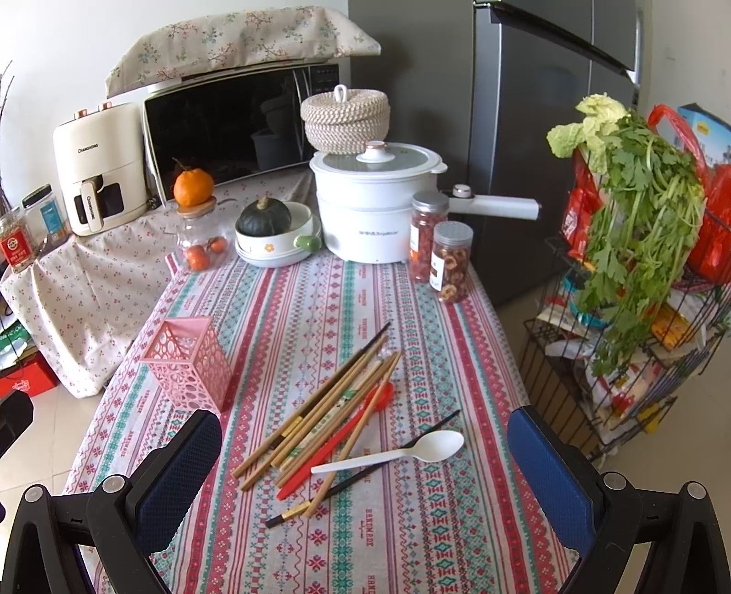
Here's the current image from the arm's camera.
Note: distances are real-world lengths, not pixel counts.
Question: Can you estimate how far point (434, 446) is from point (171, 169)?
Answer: ~0.73 m

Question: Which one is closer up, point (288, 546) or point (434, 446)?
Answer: point (288, 546)

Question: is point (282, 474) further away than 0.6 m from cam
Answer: no

